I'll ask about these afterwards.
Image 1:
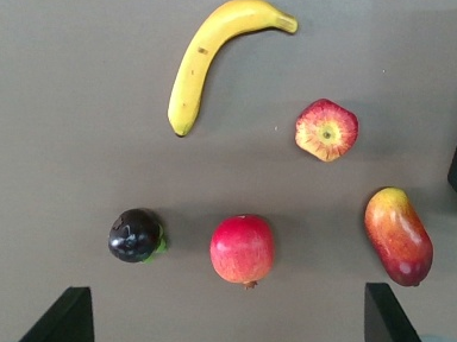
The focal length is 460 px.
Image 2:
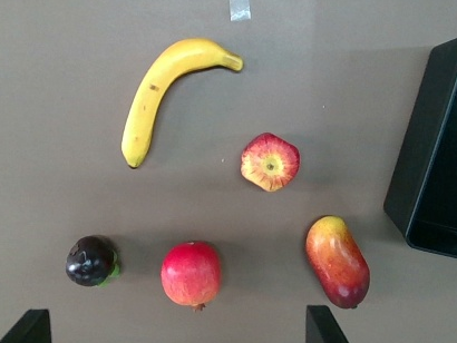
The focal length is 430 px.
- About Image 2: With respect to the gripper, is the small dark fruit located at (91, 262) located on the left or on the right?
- For the small dark fruit located at (91, 262), it's left.
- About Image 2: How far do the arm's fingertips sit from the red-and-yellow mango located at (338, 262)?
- 16.0 inches from the fingertips.
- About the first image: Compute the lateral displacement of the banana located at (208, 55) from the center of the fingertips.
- About 1.9 inches to the left.
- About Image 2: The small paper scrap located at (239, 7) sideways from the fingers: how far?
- 1.8 inches to the right, approximately.
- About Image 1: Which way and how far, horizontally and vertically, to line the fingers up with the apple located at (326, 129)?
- 3.1 inches to the right and 1.0 inches up should do it.
